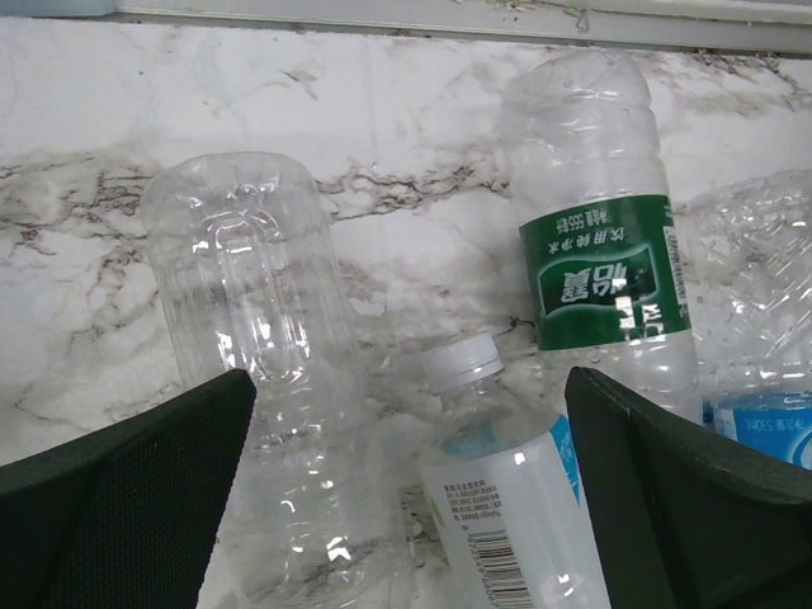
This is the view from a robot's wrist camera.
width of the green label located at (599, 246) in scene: 6 cm
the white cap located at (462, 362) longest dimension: 3 cm
